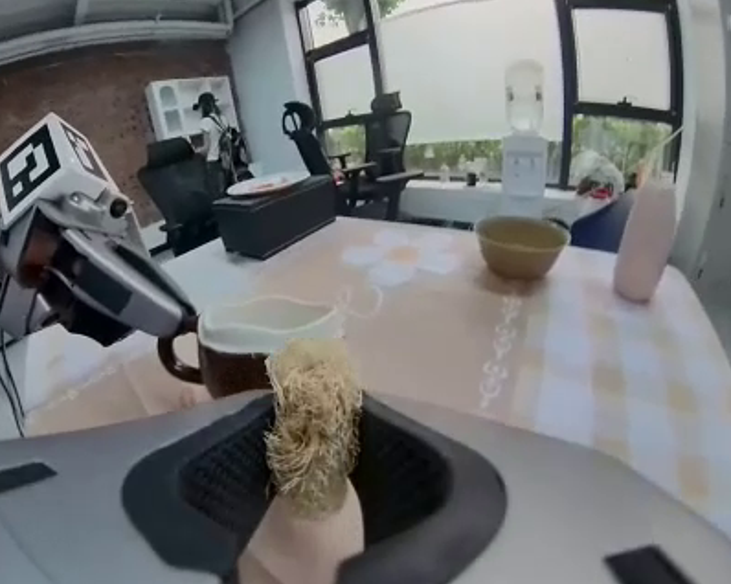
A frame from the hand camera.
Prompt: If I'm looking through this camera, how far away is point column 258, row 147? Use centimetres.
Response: 313.8 cm.

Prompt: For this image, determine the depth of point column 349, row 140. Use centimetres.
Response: 286.6 cm.

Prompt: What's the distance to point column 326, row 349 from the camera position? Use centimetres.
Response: 9.9 cm.

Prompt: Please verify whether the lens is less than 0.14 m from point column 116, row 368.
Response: No.

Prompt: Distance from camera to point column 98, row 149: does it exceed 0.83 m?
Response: Yes.

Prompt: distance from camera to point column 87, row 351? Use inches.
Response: 9.6 in.

